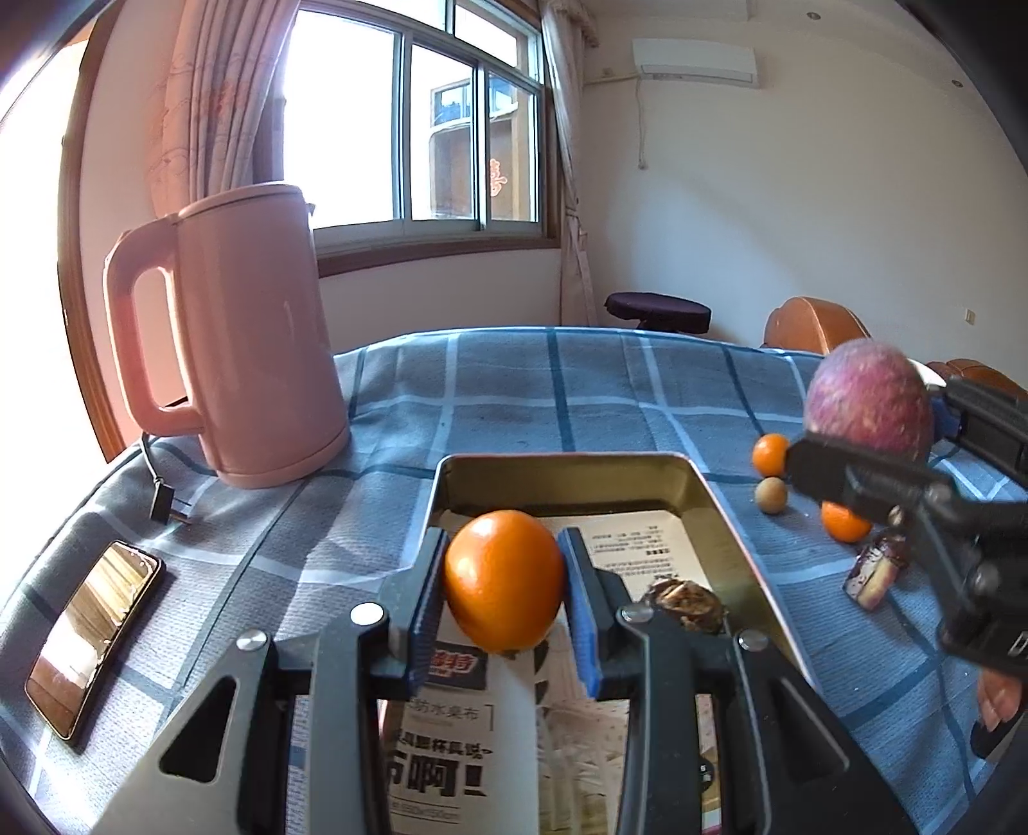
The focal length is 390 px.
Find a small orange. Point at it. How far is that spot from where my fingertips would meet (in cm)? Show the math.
Where the fingertips would meet: at (501, 541), depth: about 13.1 cm
Small orange: at (505, 579), depth: about 9.0 cm
Ahead = object depth - fingertip depth = 9.0 - 13.1 = -4.1 cm
Right of the fingertips: about 0.1 cm
Down from the fingertips: about -0.1 cm
Distance = sqrt(ahead^2 + right^2 + down^2) = sqrt((-4.1)^2 + 0.1^2 + (-0.1)^2) = 4.1 cm
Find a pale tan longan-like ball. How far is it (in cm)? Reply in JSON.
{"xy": [771, 496], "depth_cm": 22.7}
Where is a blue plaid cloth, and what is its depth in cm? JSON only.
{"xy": [579, 386], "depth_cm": 36.6}
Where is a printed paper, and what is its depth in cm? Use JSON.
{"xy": [637, 546], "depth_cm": 21.6}
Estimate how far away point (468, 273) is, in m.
1.551
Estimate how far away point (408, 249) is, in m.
1.236
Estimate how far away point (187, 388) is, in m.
0.230
